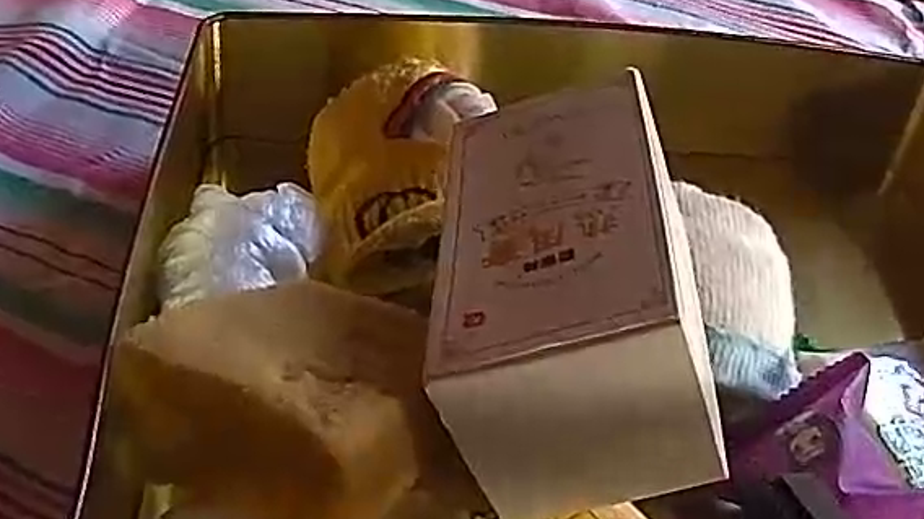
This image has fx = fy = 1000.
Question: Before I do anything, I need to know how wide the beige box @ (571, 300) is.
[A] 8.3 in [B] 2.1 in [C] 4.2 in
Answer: B

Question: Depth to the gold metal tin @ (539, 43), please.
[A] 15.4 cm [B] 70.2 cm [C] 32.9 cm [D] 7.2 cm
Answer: C

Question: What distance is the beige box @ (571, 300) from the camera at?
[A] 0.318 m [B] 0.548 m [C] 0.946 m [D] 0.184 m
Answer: D

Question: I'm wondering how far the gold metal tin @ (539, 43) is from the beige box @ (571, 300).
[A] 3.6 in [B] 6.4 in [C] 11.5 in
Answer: B

